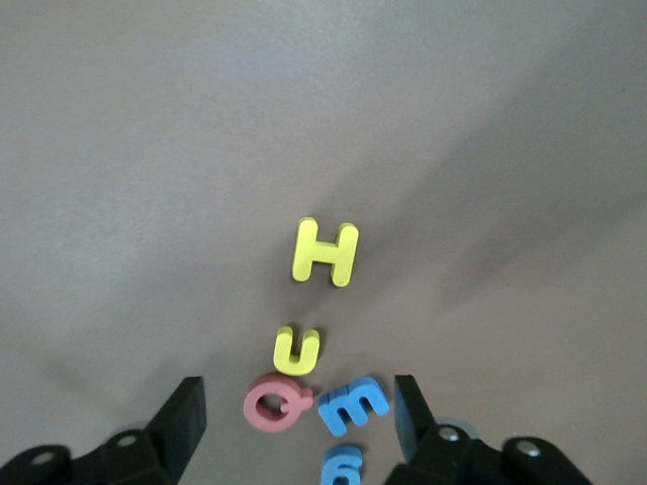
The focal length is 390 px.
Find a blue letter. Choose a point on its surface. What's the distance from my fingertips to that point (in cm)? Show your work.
Where the fingertips would meet: pixel (299, 386), depth: about 16.4 cm
Blue letter: pixel (344, 466), depth: about 23.3 cm
Ahead = object depth - fingertip depth = 23.3 - 16.4 = 6.9 cm
Right of the fingertips: about 2.2 cm
Down from the fingertips: about 7.4 cm
Straight-line distance = sqrt(ahead^2 + right^2 + down^2) = sqrt(6.9^2 + 2.2^2 + 7.4^2) = 10.4 cm
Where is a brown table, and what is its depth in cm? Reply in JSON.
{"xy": [152, 152], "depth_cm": 18.6}
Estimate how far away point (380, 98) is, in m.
0.186
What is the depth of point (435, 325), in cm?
21.8
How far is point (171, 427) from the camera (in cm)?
11.9
